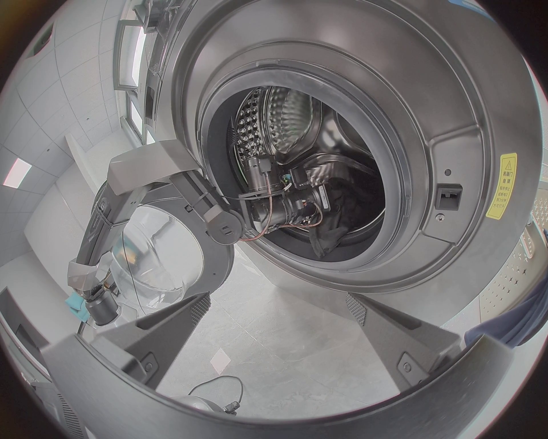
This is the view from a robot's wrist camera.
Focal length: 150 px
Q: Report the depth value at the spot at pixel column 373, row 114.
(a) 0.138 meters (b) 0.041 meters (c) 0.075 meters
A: c
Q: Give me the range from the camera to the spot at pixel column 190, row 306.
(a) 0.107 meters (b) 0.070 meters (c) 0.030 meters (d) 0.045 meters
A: b
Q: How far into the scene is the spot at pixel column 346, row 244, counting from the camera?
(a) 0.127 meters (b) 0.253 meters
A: b
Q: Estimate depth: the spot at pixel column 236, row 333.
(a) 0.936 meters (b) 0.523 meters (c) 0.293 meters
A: b
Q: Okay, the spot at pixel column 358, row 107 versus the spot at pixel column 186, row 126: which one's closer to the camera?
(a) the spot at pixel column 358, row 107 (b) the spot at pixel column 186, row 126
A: a
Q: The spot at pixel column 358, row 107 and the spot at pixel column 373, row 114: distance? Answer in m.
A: 0.011 meters
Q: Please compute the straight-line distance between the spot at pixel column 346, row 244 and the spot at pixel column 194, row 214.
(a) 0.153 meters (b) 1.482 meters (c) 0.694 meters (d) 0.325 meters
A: d
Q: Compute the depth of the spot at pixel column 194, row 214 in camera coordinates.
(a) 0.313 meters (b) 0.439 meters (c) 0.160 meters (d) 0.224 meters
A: a
